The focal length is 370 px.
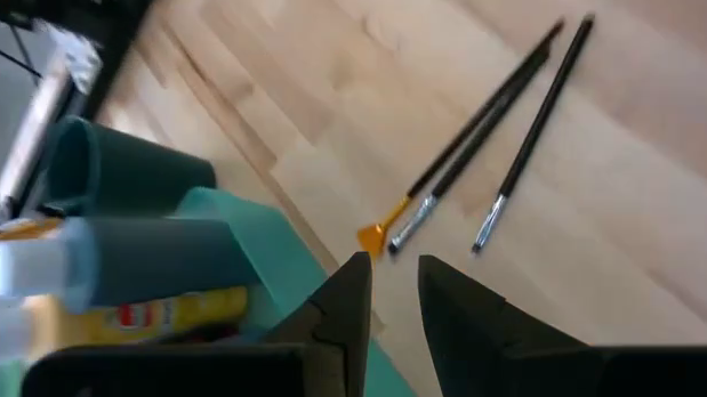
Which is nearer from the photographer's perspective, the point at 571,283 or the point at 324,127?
the point at 571,283

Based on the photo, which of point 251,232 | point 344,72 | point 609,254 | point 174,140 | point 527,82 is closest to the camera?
point 609,254

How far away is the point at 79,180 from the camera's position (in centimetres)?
29.4

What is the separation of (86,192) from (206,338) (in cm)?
15.2

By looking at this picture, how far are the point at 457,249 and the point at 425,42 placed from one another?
5.51 inches

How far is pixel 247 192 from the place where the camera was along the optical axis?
0.324 m

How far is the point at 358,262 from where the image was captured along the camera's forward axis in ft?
0.322

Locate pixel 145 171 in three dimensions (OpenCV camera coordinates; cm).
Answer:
(-15.8, -2.0, 28.3)

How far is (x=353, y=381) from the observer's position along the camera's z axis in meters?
0.070

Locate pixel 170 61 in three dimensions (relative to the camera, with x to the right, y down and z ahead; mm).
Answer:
(-197, -148, 402)

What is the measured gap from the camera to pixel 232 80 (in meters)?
0.348

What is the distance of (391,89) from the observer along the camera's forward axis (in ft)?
0.855

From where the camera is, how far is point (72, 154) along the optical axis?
28.6 cm

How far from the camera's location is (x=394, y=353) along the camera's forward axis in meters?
0.239

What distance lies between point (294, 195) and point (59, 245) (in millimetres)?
154

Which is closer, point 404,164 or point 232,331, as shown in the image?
point 404,164

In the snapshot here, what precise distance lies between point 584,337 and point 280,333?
0.617ft

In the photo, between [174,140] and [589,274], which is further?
[174,140]

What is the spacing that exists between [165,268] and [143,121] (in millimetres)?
279

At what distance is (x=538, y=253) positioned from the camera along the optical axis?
0.202m

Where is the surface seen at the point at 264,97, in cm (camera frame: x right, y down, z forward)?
(-7.7, -8.8, 32.4)

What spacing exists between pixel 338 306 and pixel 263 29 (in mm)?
322

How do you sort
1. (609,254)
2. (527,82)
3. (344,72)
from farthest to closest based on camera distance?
(344,72) → (527,82) → (609,254)
